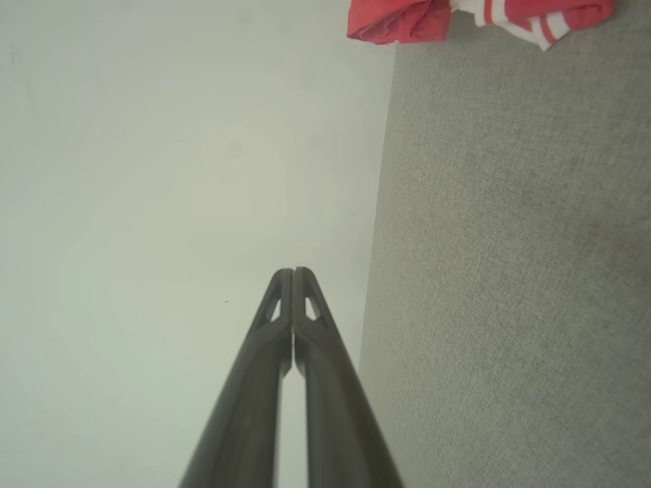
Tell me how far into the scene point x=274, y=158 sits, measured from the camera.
0.551 m.
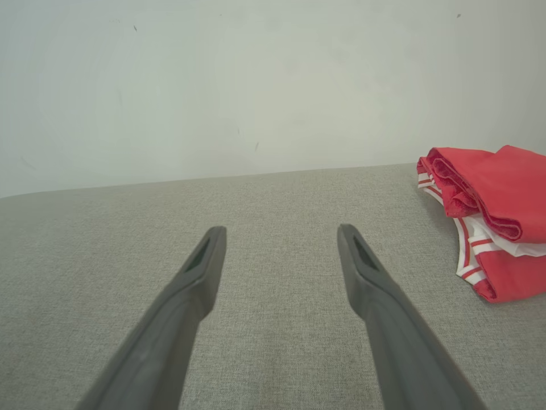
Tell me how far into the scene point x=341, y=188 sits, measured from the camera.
0.374 m.
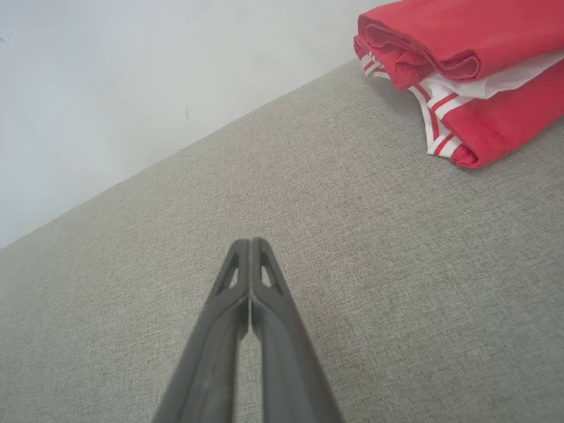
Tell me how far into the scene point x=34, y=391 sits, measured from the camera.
0.198 m.
